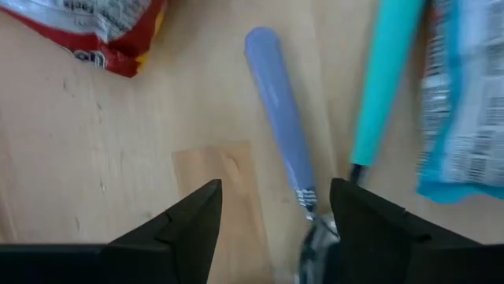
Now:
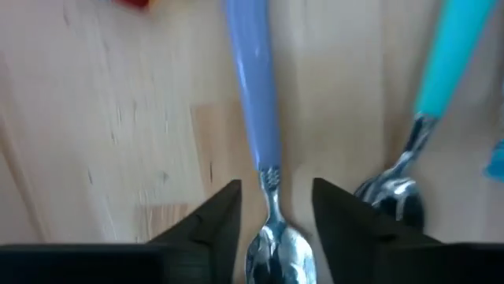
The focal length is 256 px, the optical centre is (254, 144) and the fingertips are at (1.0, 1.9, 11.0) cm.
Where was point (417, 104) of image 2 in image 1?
[355, 150]
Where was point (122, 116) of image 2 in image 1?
[110, 165]
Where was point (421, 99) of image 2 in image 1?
[357, 148]
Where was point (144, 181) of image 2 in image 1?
[129, 221]
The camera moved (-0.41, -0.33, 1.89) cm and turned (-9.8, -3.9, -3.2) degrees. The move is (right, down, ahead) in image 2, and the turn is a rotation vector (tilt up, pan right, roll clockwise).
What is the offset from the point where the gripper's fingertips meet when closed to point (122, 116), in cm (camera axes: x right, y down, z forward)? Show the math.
Match in image 1: (110, 165)
Lens distortion: small
With the camera's turn undone = (110, 165) rotated by (9.8, 3.9, 3.2) degrees = (132, 114)
Shift in x = 132 − 122 = 10 px
Pixels from centre = 132 − 254 = -122 px
Depth = (focal length × move right − pixels from centre × move ahead) ÷ shift = (256 × (-0.41) − (-122) × 1.89) ÷ 10 = (-104.96 − (-230.58)) ÷ 10 = 125.62 ÷ 10 = 12.6 cm
Right of the camera = (x − centre x) × depth ÷ focal length = (122 − 254) × 12.6 ÷ 256 = -6.5 cm
Down from the camera = (y − centre y) × depth ÷ focal length = (116 − 144) × 12.6 ÷ 256 = -1.4 cm
From the fingertips = (right, down, depth) − fingertips = (-6.5, -1.4, 12.6) − (1.0, 1.9, 11.0) = (-7.5, -3.3, 1.6) cm
Between the fingers? no
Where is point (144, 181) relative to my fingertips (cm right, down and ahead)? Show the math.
Match in image 1: (129, 221)
Lens distortion: small, but the parallax is too slight for a reliable depth
Depth by eye ≈ 12.8 cm
Right of the camera = (x − centre x) × depth ÷ focal length = (144 − 254) × 12.8 ÷ 256 = -5.5 cm
Down from the camera = (y − centre y) × depth ÷ focal length = (181 − 144) × 12.8 ÷ 256 = 1.9 cm
From the fingertips = (right, down, depth) − fingertips = (-5.5, 1.9, 12.8) − (1.0, 1.9, 11.0) = (-6.5, 0.0, 1.8) cm
Between the fingers? no
